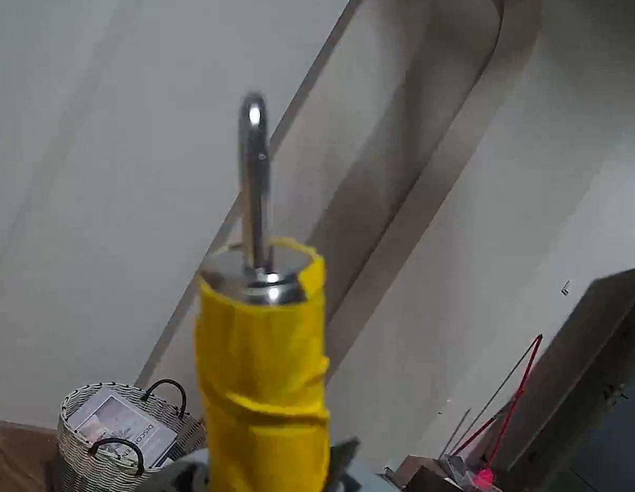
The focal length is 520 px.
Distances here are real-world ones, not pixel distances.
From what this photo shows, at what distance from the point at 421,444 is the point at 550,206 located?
5.245 feet

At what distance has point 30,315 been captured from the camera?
1.348 meters

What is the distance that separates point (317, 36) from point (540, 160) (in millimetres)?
1234

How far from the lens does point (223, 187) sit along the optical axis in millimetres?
1512

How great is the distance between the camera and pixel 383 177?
2.079 m

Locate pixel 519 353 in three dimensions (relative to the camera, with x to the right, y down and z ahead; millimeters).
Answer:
(1299, 668, 3258)

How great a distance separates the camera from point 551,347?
347.4cm

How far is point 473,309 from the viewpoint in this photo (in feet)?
7.907

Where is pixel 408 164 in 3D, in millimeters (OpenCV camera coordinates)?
(367, -332, 2119)

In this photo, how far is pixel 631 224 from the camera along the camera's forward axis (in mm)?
3381

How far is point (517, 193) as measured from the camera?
7.352ft

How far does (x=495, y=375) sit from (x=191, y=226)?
243.7 cm

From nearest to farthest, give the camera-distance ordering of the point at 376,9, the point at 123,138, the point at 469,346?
the point at 123,138, the point at 376,9, the point at 469,346

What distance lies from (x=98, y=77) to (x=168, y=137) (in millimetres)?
229

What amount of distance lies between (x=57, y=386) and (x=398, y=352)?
1390 mm

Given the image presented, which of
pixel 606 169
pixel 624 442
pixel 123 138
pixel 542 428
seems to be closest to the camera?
pixel 123 138

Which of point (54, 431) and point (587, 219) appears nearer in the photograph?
point (54, 431)

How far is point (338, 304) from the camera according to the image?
220.3 cm

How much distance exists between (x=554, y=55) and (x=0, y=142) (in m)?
1.974

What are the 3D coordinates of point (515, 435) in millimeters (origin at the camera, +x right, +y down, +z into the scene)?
(1492, 1390, 3728)

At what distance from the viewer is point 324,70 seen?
1755mm

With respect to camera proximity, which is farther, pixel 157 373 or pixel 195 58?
pixel 157 373

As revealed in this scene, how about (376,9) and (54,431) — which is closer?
(54,431)
